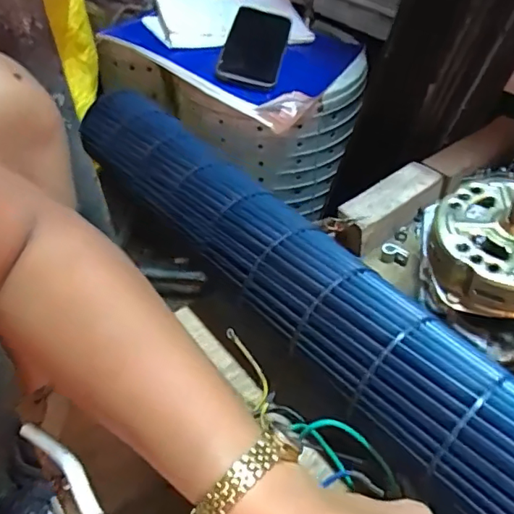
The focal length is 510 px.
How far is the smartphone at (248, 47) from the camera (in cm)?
69.4
